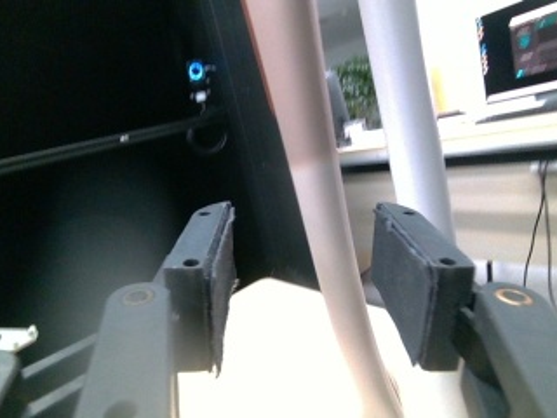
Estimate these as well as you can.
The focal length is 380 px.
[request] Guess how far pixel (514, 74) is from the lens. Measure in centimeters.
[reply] 144.5 cm
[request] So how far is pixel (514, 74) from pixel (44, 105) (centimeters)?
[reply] 166.2 cm
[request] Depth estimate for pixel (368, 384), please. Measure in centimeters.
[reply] 15.4 cm
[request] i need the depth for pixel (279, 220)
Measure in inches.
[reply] 60.9 in
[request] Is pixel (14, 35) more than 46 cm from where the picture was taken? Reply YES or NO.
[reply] YES
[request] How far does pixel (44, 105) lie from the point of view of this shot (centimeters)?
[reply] 115.2 cm
